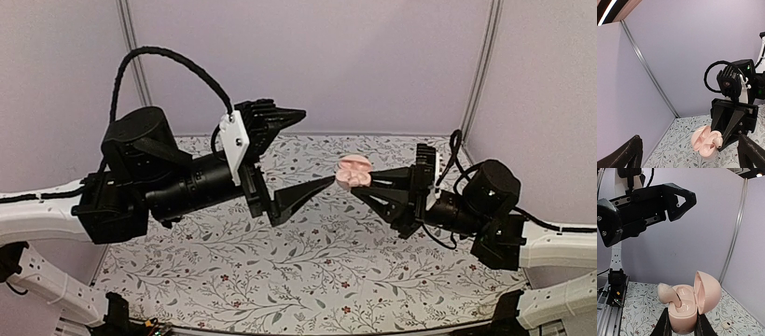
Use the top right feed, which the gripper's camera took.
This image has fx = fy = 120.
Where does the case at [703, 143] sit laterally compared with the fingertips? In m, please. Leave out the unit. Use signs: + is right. 0.020
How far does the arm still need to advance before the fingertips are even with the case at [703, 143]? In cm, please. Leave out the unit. 4.6
